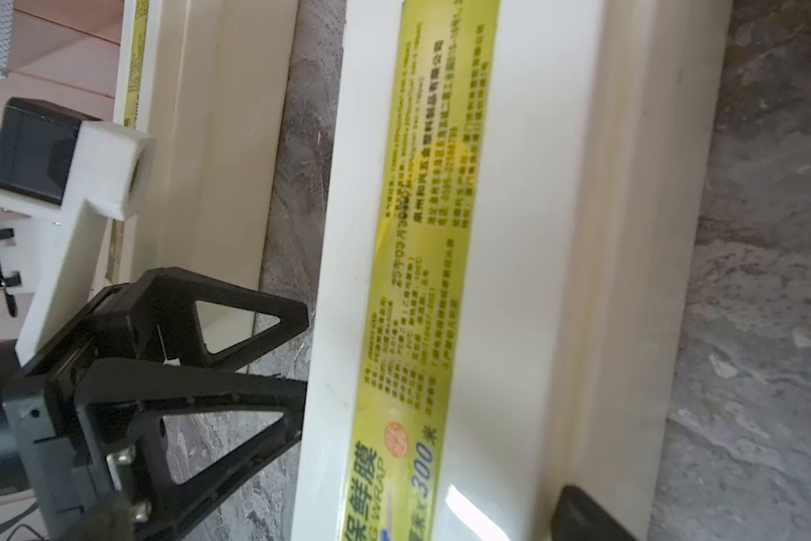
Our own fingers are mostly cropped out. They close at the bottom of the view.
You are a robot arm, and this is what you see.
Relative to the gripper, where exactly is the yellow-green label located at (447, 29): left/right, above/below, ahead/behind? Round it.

Right by 2cm, then up by 8cm, then forward by 6cm

